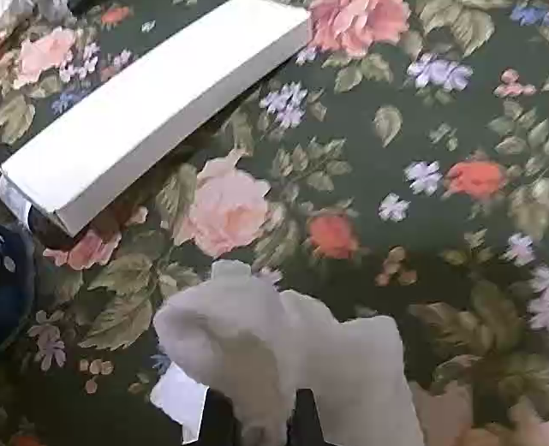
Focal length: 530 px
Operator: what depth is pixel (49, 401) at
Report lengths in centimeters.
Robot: It's 18.4 cm away.
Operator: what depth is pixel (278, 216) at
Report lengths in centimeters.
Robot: 20.3 cm from the camera.
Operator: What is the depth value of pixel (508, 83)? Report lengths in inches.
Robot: Roughly 8.3 in.
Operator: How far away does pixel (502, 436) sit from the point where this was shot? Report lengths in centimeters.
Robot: The depth is 14.3 cm.
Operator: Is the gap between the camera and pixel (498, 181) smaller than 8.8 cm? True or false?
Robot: false
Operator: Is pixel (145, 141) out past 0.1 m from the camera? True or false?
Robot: true
